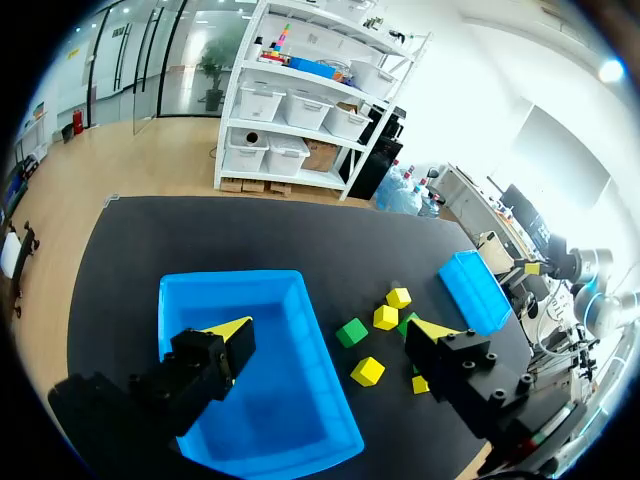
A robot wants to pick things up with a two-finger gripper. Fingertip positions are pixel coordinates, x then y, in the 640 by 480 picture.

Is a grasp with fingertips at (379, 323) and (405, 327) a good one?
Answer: No

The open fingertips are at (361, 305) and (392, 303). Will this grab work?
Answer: No

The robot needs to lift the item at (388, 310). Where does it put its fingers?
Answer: [[382, 303], [382, 338]]

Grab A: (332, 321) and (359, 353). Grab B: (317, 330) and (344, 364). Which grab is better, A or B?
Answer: A

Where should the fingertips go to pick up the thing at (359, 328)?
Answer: [[338, 316], [361, 351]]

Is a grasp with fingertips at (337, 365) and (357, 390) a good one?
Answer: No

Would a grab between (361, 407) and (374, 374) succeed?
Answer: No

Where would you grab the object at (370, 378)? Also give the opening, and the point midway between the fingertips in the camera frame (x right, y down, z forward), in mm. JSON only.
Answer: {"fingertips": [[350, 362], [377, 383]], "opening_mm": 53, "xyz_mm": [48, 182, 255]}

